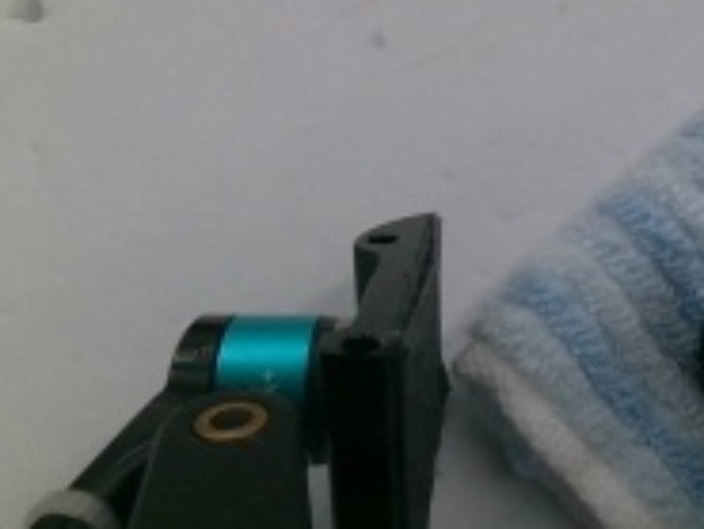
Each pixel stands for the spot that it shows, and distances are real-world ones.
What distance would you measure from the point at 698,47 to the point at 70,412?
11.2cm

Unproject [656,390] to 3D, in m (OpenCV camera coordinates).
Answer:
(0.034, 0.014, 0.088)

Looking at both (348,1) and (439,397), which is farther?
(348,1)

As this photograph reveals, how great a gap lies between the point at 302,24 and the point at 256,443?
9.5 cm

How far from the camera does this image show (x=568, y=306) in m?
0.090

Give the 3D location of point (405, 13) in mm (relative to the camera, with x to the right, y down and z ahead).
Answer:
(10, -44, 143)

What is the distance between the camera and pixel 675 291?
0.092 m

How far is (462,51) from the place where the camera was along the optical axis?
0.138m

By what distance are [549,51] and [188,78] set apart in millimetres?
60

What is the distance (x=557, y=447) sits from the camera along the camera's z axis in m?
0.099

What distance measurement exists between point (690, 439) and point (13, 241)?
9.7 centimetres

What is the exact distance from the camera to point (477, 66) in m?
0.136

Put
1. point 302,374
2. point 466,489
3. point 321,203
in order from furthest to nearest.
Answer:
point 321,203 → point 466,489 → point 302,374

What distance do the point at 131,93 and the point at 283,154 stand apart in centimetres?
2.8

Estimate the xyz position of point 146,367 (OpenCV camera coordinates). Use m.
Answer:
(-0.026, 0.014, 0.116)

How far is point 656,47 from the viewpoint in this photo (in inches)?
5.31

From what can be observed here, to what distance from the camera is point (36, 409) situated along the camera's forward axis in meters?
0.114

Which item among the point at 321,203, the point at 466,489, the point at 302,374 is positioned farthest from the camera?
the point at 321,203

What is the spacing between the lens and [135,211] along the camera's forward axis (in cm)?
12.8

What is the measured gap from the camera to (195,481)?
63 millimetres

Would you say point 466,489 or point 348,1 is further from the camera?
point 348,1

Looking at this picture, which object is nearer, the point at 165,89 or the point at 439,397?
the point at 439,397

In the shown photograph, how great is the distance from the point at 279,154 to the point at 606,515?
72 mm
